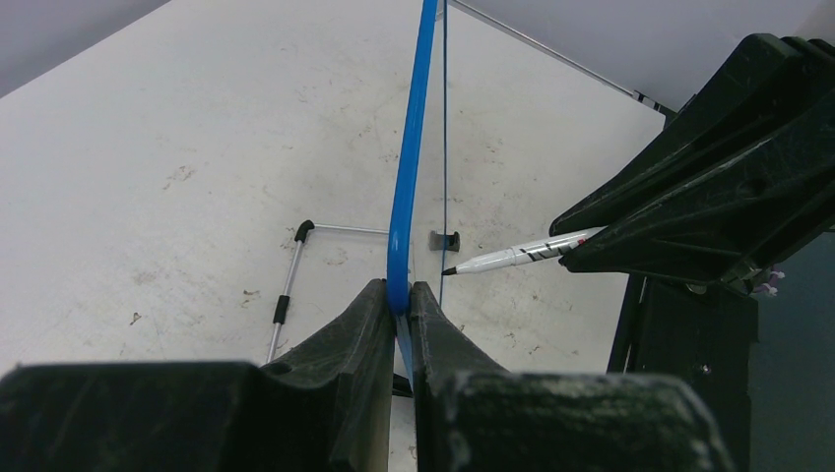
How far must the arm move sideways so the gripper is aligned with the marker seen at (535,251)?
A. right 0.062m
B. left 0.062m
A.
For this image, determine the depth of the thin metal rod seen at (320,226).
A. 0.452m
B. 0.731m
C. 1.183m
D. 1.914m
A.
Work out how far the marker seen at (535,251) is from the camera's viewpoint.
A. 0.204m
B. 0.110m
A.
